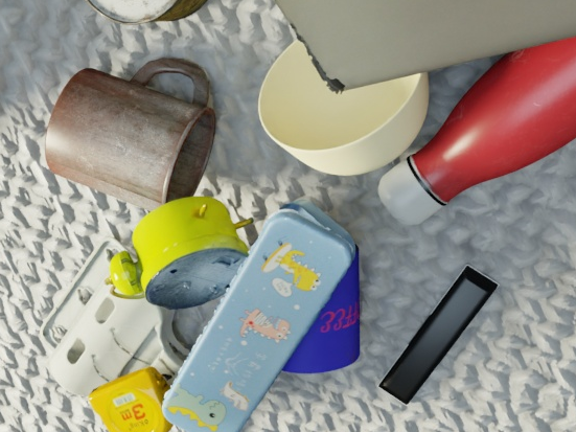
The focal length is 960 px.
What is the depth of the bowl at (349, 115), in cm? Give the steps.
Edge pixels: (259, 92), (419, 131)
True span ~ 11.6 cm
Apparent span = sqrt((419 - 259)**2 + (131 - 92)**2) = 165 px
Depth = focal length * true span / apparent span = 960 * 11.6 / 165 = 67.5 cm
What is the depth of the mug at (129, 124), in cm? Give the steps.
Edge pixels: (45, 135), (215, 135)
True span ~ 13.0 cm
Apparent span = 215 - 45 = 170 px
Depth = focal length * true span / apparent span = 960 * 13.0 / 170 = 73.4 cm
